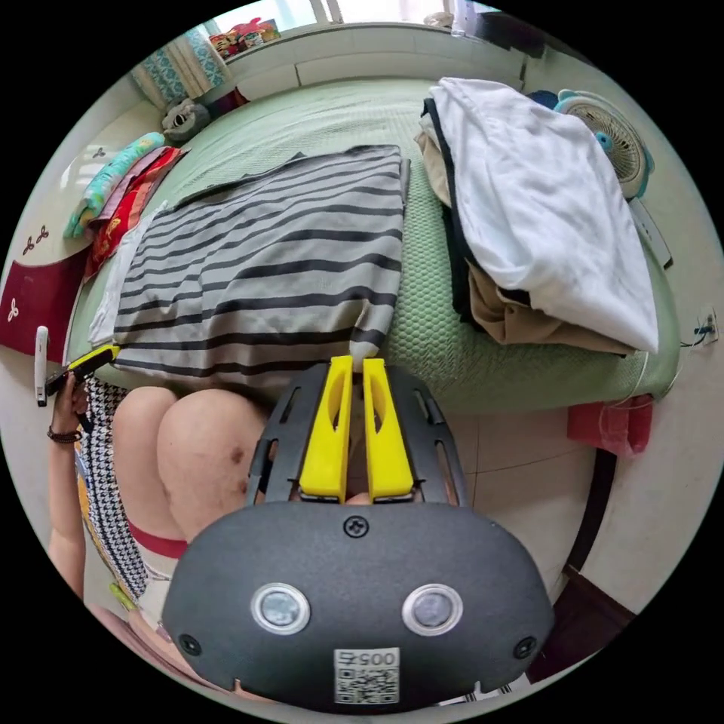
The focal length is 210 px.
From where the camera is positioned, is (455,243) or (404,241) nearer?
(455,243)

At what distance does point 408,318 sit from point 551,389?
0.229 meters

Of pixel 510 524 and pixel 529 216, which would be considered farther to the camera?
pixel 510 524

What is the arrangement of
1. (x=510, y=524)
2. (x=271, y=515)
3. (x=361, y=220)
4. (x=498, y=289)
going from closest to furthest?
(x=271, y=515), (x=498, y=289), (x=361, y=220), (x=510, y=524)

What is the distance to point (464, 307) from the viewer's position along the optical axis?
17.5 centimetres

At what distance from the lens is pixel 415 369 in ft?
0.741

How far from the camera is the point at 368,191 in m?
0.213

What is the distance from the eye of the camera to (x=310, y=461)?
0.066 m

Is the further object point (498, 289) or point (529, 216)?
point (498, 289)

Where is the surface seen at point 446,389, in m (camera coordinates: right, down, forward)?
(0.095, 0.028, 0.234)

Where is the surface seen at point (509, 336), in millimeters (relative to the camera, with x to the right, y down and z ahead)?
(117, -23, 147)

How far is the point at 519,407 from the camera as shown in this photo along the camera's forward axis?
0.248 m

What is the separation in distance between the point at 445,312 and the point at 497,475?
759mm

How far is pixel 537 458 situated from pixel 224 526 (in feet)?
3.258

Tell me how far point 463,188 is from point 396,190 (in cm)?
13.9

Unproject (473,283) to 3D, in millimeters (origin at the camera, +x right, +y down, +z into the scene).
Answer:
(95, -72, 162)

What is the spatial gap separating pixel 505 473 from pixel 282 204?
0.996 metres

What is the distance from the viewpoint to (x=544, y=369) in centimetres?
20.9

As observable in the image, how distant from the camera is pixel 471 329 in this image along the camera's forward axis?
0.208m

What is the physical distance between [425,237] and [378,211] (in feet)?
0.216

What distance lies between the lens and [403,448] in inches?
2.82

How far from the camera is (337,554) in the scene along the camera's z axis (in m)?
0.039

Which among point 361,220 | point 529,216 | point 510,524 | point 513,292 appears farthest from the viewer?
point 510,524
